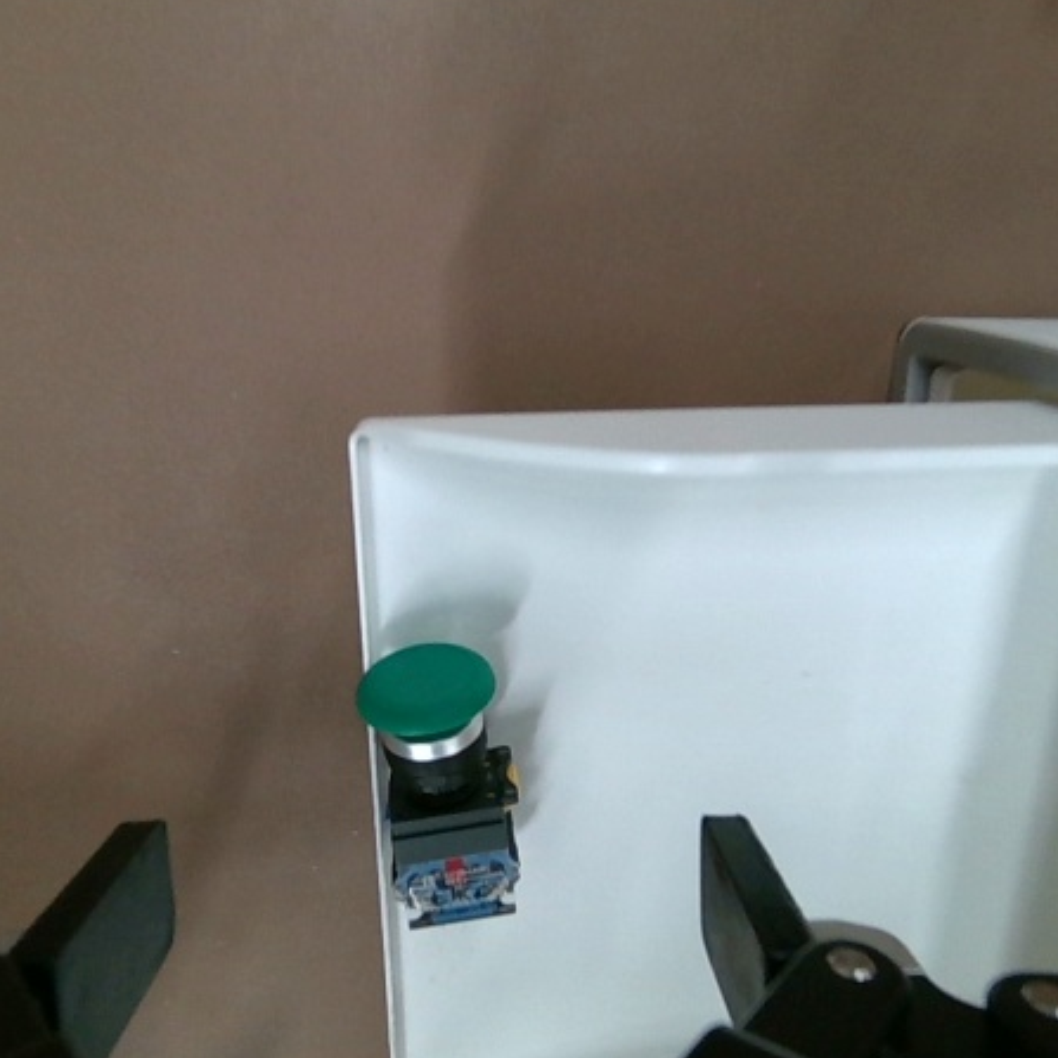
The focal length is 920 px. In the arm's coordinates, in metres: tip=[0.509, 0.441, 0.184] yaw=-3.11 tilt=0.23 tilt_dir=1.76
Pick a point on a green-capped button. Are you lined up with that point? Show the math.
Green-capped button: at (424, 689)
Going straight down, the gripper lands at: (439, 589)
Gap right in the image ~ -0.005 m
Gap up in the image ~ -0.016 m
Image right, in the arm's axes = (cos(yaw), sin(yaw)) = (cos(-3.11), sin(-3.11)) = (-1.000, -0.032)
Image up, in the arm's axes = (-sin(yaw), cos(yaw)) = (0.032, -1.000)
Move = gap right * image right + gap up * image up = -0.005 * (-1.000, -0.032) + (-0.016) * (0.032, -1.000) = (0.004, 0.016) m
New position = tip + move = (0.509, 0.441) + (0.004, 0.016) = (0.513, 0.457) m
Distance to move = sqrt(0.004**2 + 0.016**2) = 0.016 m
Lined up (within 0.02 m)? 0.016 < 0.02, so yes
